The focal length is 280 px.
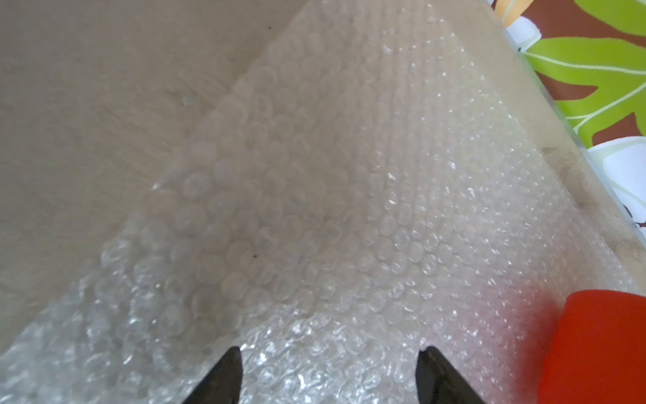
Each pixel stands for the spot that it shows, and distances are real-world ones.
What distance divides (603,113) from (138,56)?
314 millimetres

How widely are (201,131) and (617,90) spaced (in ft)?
0.940

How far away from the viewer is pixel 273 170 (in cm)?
11.6

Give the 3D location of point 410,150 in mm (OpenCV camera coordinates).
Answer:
(46, -25, 143)

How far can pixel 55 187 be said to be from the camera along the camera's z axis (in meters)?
0.090

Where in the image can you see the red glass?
(625, 369)

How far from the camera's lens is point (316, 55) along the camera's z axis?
0.126 meters

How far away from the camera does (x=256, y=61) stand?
0.379 ft

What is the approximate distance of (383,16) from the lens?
14.1 centimetres

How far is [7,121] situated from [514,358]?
0.829 feet

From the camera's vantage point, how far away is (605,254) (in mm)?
212

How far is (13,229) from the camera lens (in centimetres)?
8.6

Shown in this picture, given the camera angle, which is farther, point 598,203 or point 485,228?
point 598,203

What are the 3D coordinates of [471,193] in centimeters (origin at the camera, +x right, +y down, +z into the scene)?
(8.6, -0.4, 15.8)

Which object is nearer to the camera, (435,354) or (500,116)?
(435,354)

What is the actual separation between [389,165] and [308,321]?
7.8cm

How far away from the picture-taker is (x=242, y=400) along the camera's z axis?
0.351 feet
